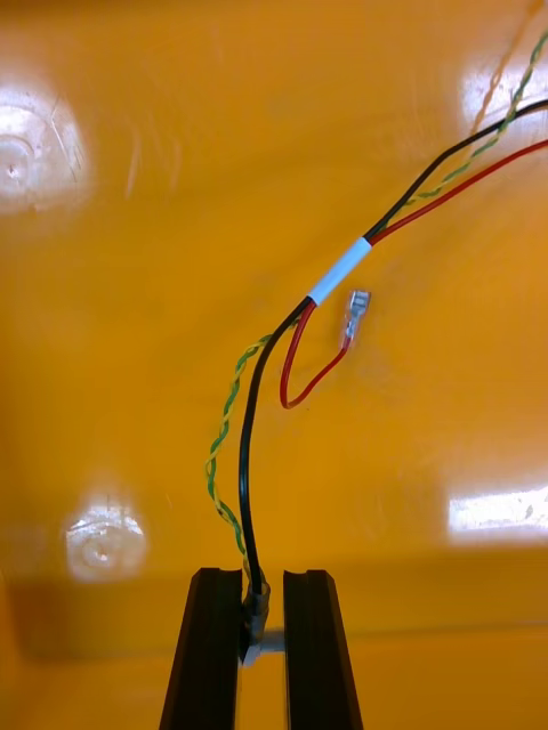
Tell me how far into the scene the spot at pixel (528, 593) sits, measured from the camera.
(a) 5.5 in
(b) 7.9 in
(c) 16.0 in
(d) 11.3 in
(b)
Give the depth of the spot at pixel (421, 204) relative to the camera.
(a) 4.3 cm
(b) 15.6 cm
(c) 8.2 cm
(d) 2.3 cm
(b)
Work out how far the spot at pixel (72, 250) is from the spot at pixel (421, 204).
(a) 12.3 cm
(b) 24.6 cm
(a)
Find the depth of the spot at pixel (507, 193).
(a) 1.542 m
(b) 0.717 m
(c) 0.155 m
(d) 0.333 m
(c)
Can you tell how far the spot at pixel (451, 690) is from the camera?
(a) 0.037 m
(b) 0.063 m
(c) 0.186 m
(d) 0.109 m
(c)
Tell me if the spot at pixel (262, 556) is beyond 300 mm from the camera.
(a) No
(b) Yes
(a)
